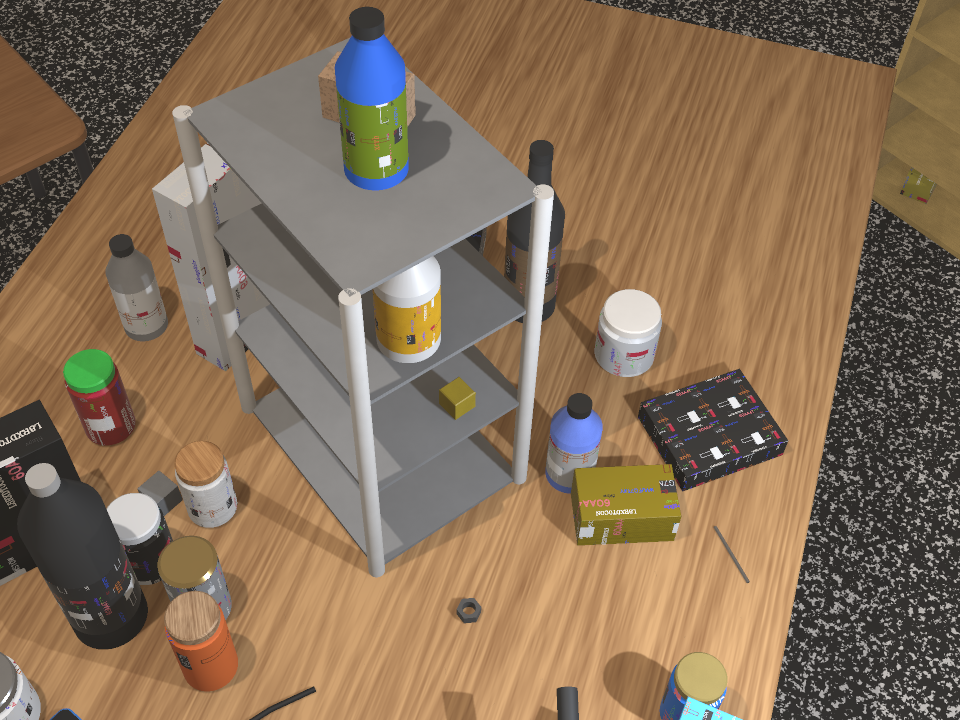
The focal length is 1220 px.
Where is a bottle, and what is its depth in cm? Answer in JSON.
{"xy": [372, 104], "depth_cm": 107.9}
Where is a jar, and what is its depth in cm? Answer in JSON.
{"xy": [205, 484], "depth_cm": 144.3}
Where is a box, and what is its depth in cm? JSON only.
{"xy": [625, 504], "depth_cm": 148.3}
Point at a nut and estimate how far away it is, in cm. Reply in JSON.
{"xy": [465, 616], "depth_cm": 144.2}
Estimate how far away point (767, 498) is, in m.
1.56
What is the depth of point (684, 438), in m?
1.57
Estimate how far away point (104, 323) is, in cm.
171.7
